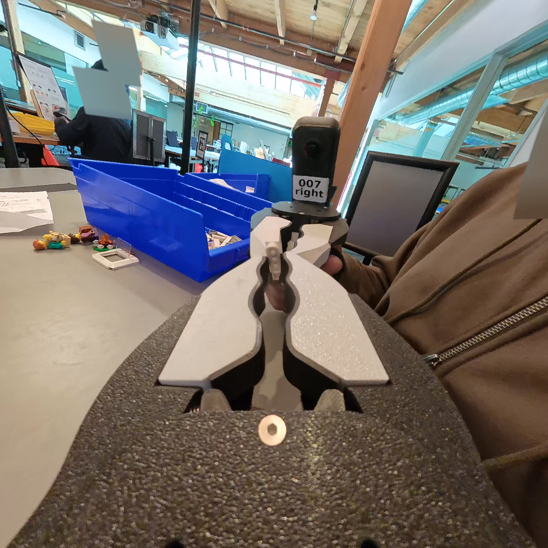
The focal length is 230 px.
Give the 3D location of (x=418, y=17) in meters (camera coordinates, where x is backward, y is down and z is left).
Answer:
(-3.421, -3.820, -2.147)

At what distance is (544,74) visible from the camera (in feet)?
8.032

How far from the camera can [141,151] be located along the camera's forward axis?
1.698 metres

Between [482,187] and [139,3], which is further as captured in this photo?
[139,3]

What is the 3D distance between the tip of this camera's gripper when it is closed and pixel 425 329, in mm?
177

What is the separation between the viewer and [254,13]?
446.7 centimetres

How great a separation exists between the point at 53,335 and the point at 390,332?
0.264 m

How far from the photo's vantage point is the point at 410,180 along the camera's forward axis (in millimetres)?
656

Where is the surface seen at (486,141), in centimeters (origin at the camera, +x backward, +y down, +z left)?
(-415.0, -239.8, -383.1)

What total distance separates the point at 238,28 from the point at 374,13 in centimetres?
510.0

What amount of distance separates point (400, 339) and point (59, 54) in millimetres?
8172

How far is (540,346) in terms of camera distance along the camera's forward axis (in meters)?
0.149

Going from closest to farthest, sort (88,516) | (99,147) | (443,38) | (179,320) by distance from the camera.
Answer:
(88,516) < (179,320) < (99,147) < (443,38)

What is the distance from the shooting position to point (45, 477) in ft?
0.411

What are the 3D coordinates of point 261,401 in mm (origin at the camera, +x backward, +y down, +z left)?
(-195, 108, 11)

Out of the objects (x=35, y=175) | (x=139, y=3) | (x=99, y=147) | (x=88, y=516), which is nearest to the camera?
(x=88, y=516)

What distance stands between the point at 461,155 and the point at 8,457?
20.508 feet

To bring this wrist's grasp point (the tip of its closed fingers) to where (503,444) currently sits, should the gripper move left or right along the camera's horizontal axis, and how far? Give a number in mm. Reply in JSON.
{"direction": "right", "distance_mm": 140}

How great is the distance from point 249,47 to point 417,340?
22.432 feet

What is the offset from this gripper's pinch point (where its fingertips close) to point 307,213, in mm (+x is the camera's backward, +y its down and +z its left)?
(-84, -50, -34)

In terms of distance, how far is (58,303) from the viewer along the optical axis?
0.763 feet

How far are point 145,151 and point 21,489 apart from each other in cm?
207.5

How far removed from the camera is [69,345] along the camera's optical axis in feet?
0.645

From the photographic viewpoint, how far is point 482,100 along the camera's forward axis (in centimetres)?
226.6

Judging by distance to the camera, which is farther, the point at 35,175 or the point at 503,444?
the point at 35,175

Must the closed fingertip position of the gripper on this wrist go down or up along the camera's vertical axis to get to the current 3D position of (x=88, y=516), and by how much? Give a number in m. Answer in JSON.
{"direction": "down", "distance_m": 0.050}

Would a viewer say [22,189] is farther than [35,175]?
No
